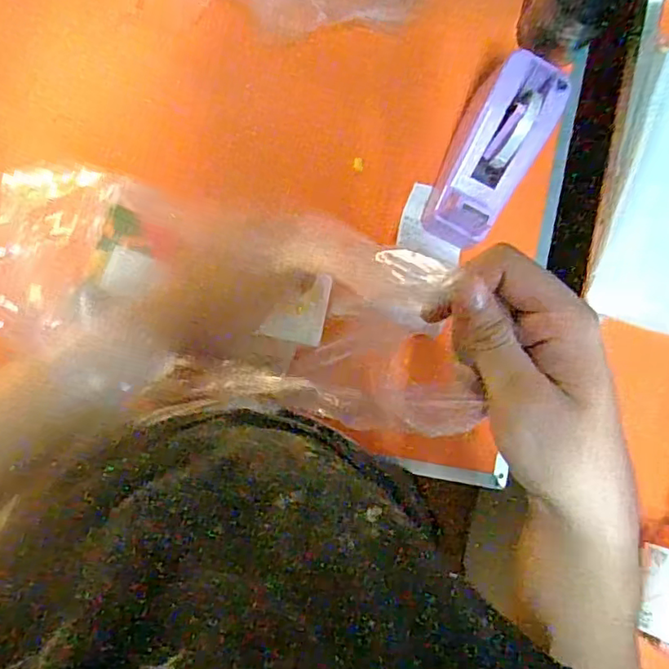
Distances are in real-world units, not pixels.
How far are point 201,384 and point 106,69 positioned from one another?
426 millimetres

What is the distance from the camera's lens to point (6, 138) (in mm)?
619

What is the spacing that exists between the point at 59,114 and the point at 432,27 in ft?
1.393

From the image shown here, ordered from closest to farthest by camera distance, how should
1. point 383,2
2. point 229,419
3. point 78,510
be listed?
1. point 78,510
2. point 229,419
3. point 383,2

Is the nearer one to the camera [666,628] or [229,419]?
[229,419]

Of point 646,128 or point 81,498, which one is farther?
point 646,128

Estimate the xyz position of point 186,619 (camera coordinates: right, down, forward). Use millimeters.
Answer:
(-82, 158, 320)

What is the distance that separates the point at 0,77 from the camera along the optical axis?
603 millimetres

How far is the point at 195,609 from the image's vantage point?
32.3 centimetres

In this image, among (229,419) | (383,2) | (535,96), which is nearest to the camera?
(229,419)

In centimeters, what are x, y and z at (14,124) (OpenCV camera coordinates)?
(-34.1, -22.4, 61.7)

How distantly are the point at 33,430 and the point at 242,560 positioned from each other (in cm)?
14.8

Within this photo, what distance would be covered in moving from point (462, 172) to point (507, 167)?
0.047 meters

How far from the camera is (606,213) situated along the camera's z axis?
1.957 feet

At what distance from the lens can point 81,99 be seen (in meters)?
0.627

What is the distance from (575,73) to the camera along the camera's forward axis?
0.670 metres

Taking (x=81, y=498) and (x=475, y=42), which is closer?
(x=81, y=498)

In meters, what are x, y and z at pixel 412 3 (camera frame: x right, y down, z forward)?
(0.086, -0.367, 0.643)

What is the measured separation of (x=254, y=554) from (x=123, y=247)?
0.986ft

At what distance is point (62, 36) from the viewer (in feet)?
2.000

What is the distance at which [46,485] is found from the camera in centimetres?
32.8

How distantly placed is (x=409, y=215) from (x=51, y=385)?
43.1cm

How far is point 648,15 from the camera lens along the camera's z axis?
61.6 centimetres
